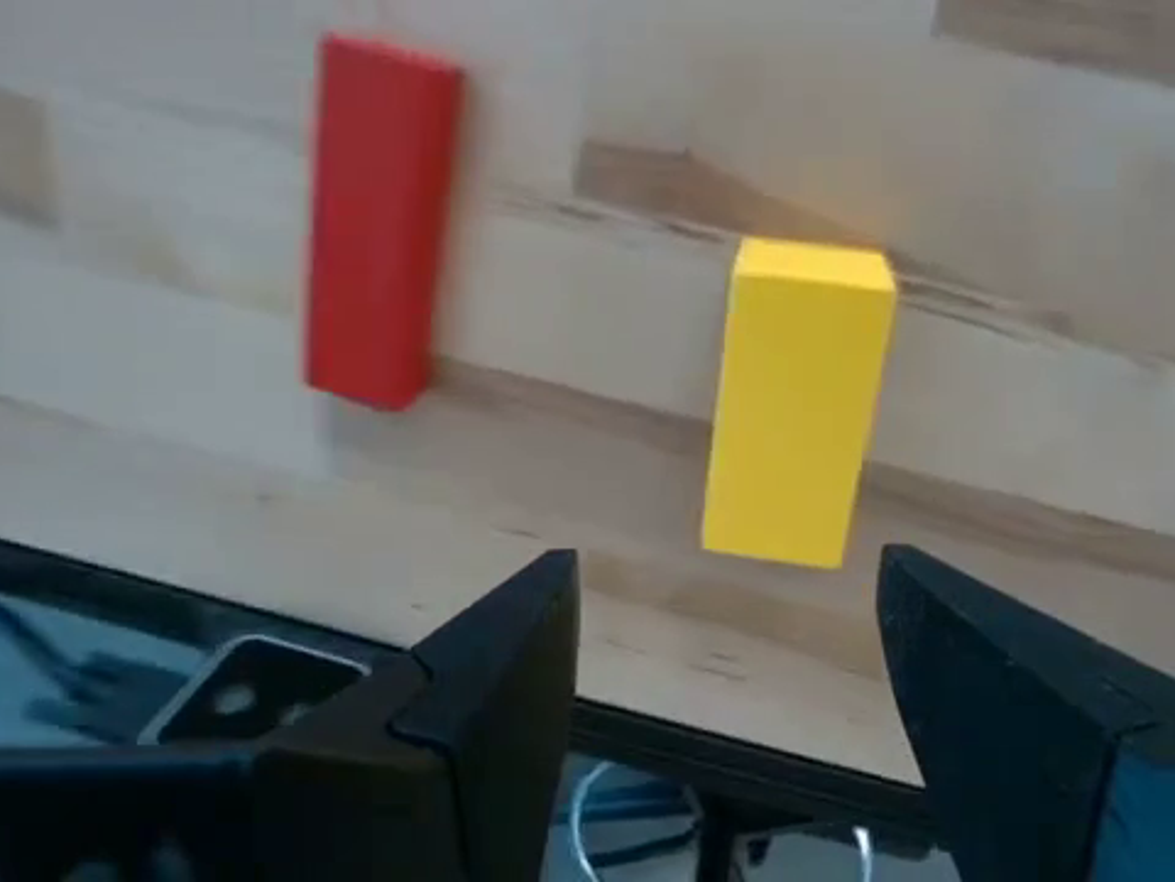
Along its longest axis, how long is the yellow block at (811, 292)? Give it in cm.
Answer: 6.4 cm
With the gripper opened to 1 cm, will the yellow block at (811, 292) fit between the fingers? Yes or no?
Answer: no
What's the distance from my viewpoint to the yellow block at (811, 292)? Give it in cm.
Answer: 14.3 cm
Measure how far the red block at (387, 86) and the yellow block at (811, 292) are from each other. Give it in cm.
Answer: 9.2 cm
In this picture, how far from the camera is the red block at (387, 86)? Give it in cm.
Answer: 15.4 cm
